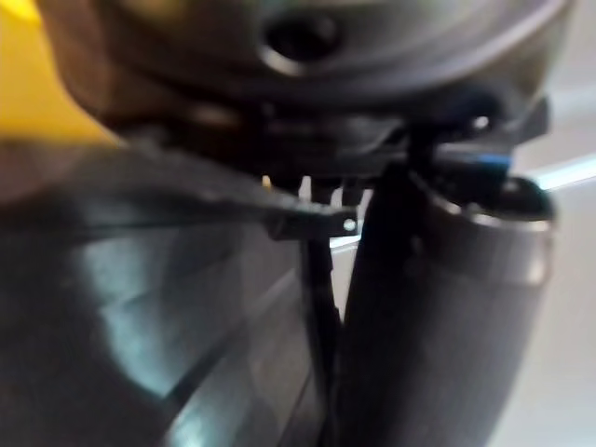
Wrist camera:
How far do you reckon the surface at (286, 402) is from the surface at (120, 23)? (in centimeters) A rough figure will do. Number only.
11
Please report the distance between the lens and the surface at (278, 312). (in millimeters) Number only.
95
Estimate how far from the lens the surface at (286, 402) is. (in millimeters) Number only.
98
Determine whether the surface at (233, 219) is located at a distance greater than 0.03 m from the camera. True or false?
True
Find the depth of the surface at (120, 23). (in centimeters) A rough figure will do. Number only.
4
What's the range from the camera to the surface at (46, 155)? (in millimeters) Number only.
44
